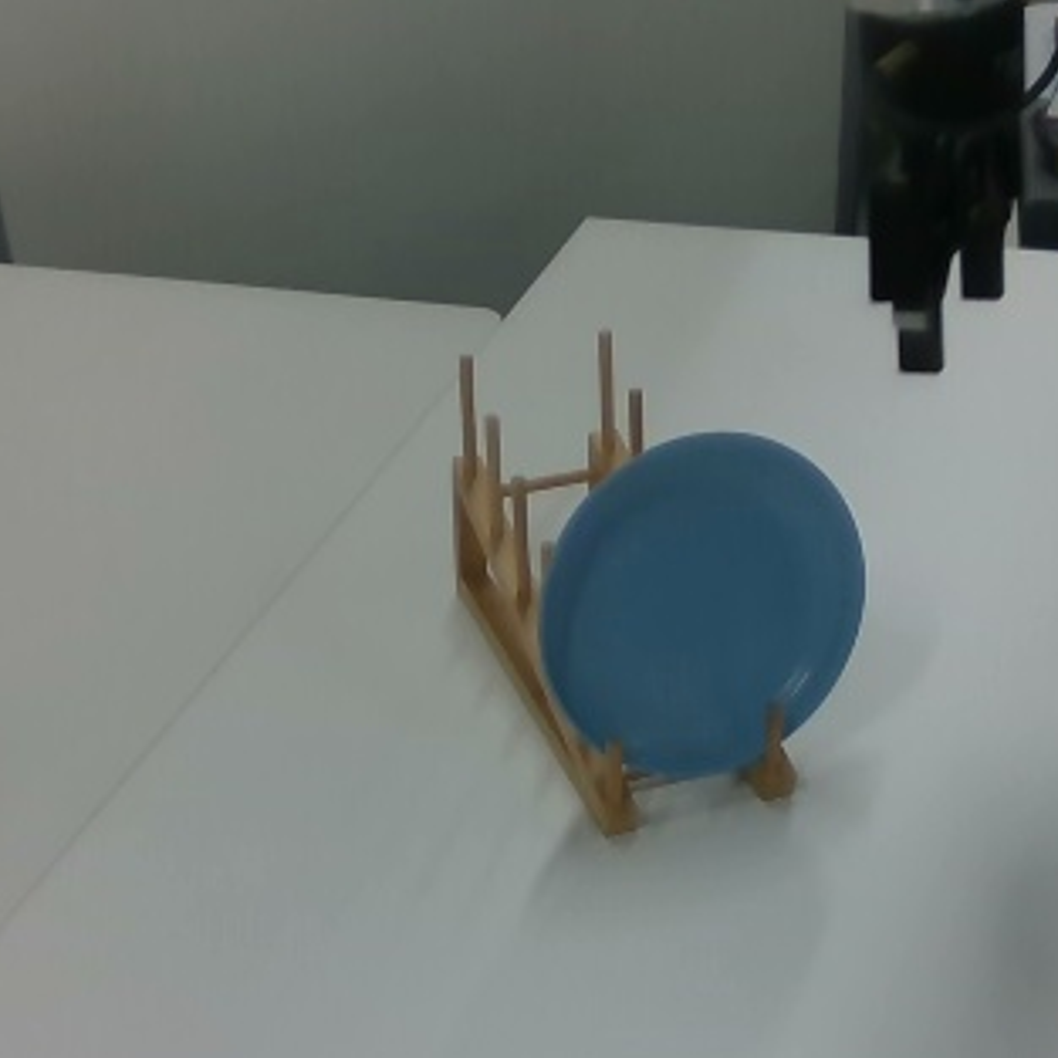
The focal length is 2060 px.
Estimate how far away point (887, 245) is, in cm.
96.8
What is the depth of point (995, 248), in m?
1.064
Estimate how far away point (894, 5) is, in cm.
93.1
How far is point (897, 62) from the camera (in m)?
0.952
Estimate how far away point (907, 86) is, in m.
0.956
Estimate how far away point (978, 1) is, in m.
0.922
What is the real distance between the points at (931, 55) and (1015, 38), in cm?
4.3
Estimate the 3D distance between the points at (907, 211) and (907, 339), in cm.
7.1
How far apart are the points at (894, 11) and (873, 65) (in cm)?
3.6
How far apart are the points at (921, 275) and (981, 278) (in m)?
0.127
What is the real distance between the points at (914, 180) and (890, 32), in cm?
7.1
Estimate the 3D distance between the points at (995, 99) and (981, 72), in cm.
1.5
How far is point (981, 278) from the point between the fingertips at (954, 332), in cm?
4.4
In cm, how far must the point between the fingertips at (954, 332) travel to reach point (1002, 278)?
4.6
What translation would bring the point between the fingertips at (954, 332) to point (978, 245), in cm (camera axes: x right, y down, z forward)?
1.5, -4.8, 1.3
